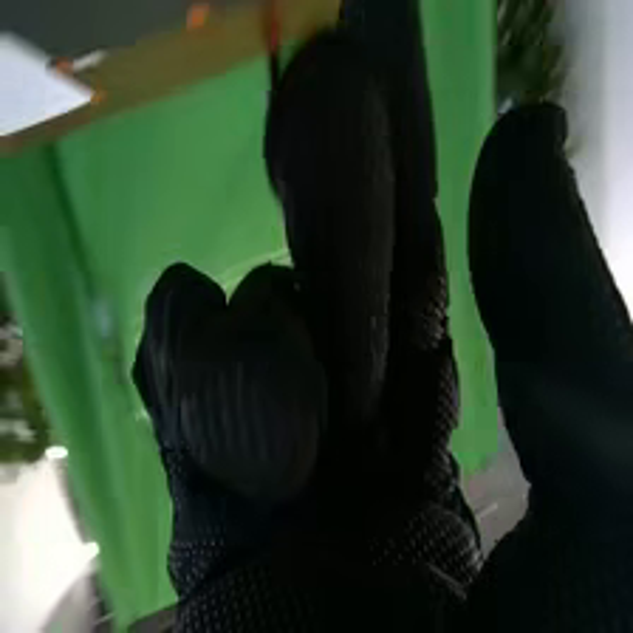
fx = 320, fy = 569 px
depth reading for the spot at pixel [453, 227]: 4.4 ft
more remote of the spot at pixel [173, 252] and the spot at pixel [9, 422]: the spot at pixel [9, 422]
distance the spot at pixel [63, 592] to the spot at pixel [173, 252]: 9.3 ft
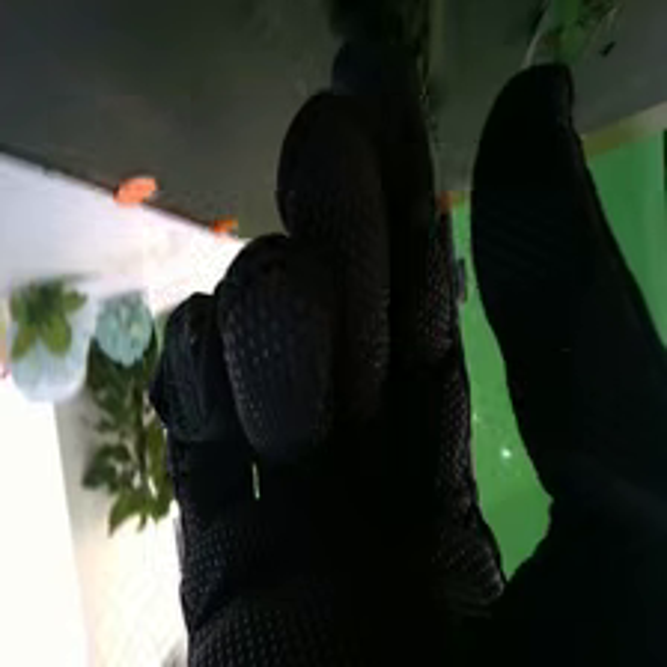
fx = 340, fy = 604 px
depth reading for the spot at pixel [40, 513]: 7.8 ft
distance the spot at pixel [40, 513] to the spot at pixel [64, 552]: 0.7 ft
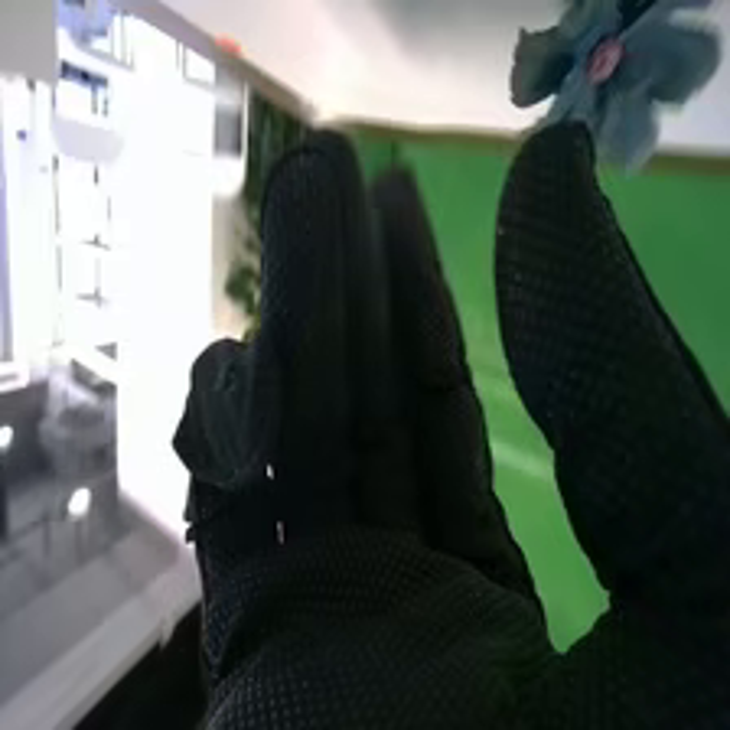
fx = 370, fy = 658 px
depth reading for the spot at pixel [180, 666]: 8.7 ft
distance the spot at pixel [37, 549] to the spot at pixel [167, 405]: 4.1 ft
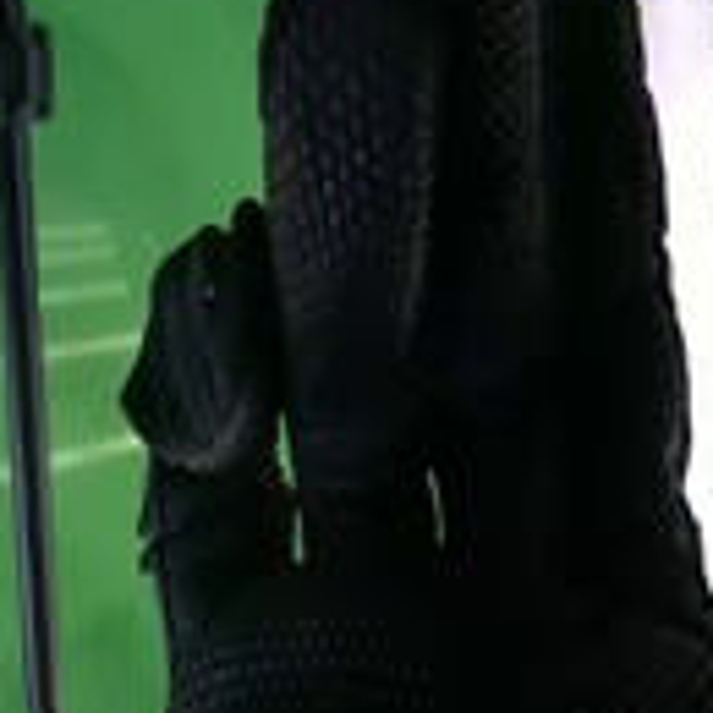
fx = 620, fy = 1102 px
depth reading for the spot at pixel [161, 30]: 3.8 ft
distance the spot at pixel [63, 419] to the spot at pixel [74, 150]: 0.9 ft
